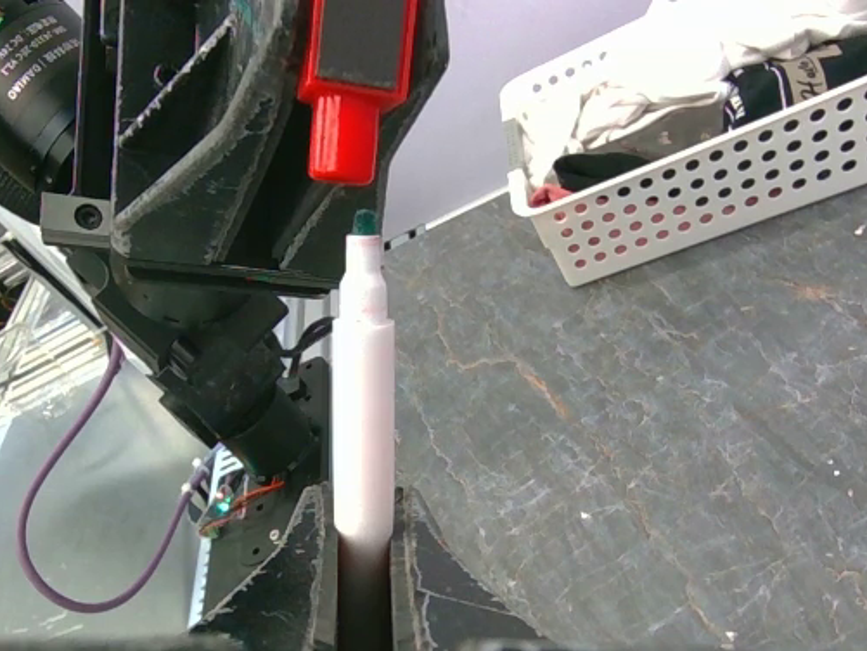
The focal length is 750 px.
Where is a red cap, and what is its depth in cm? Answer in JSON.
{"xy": [343, 116], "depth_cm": 10.0}
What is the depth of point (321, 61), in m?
0.095
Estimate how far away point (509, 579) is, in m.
0.440
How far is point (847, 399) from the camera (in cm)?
40.6
